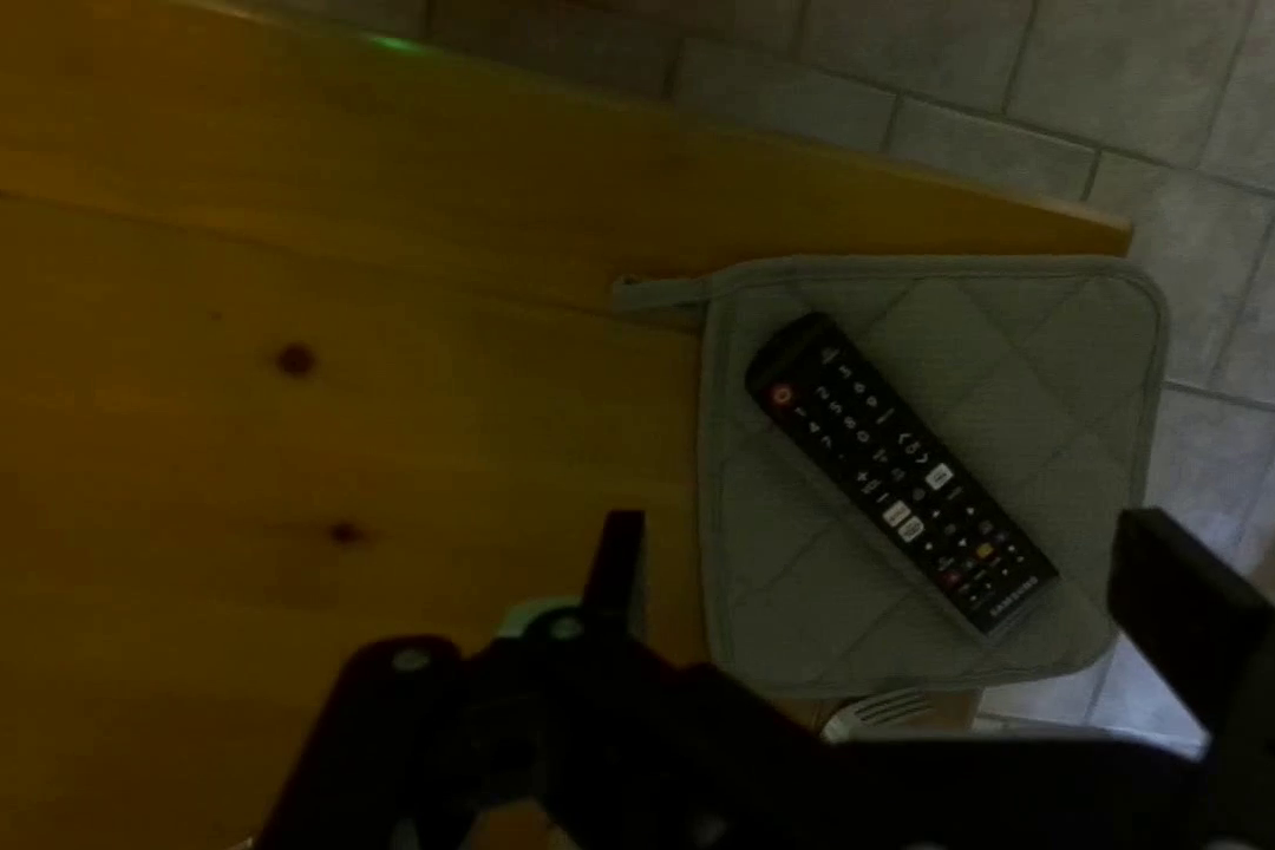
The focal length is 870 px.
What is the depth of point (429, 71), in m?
0.332
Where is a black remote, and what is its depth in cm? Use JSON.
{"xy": [907, 483], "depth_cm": 37.1}
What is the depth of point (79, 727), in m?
0.388
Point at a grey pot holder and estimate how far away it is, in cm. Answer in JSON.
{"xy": [1048, 354], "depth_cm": 39.2}
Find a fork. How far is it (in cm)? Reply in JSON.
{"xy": [882, 710], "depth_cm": 43.4}
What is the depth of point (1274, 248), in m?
1.390
